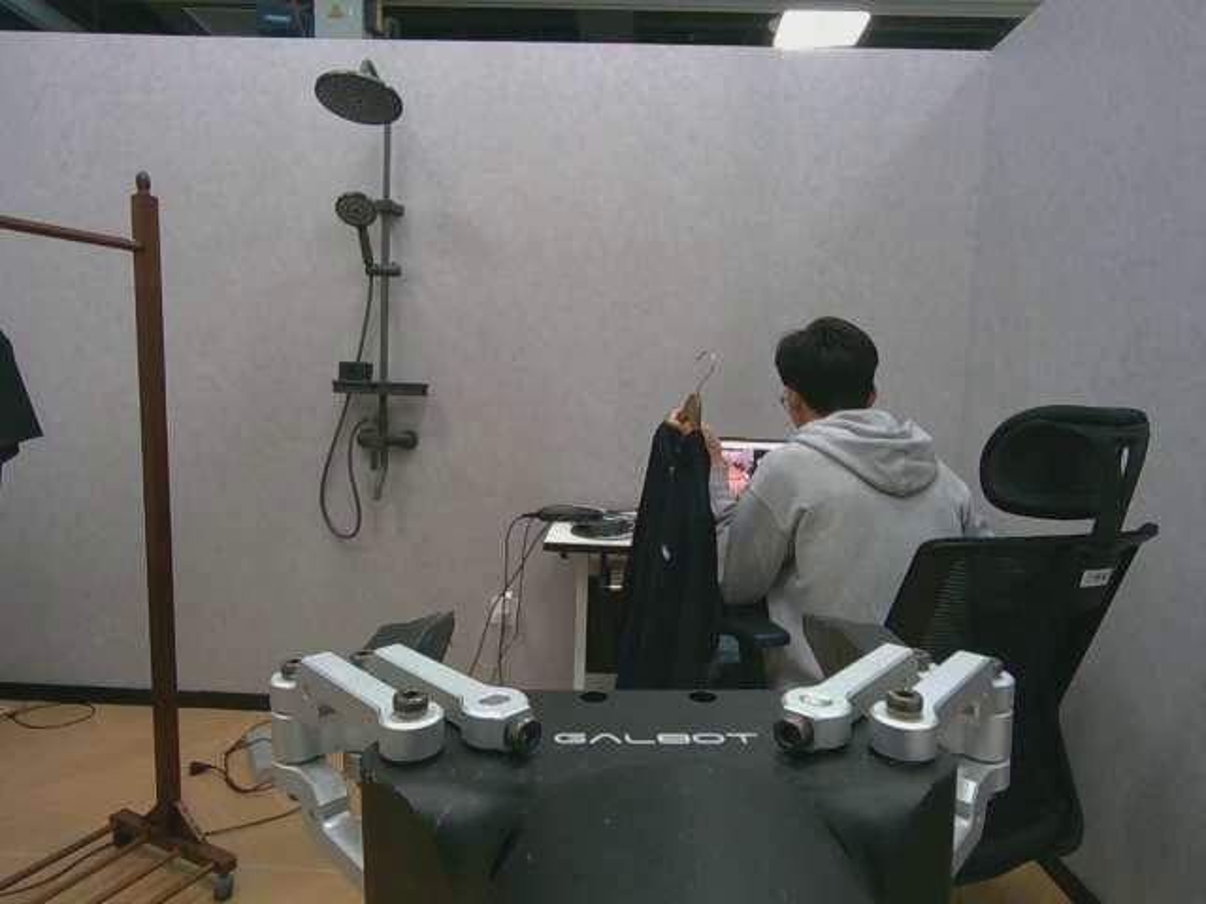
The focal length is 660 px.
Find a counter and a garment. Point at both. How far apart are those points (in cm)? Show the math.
Counter: at (564, 537), depth ≈ 181.7 cm
Garment: at (671, 567), depth ≈ 128.8 cm
Gap in the image plane ≈ 24.2 cm
Depth gap = 181.7 - 128.8 = 52.9 cm
Total distance = sqrt(gap in the image plane^2 + depth gap^2) = sqrt(24.2^2 + 52.9^2) = 58.2 cm
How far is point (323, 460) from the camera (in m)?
2.191
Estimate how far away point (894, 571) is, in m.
1.169
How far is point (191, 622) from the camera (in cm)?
221.4
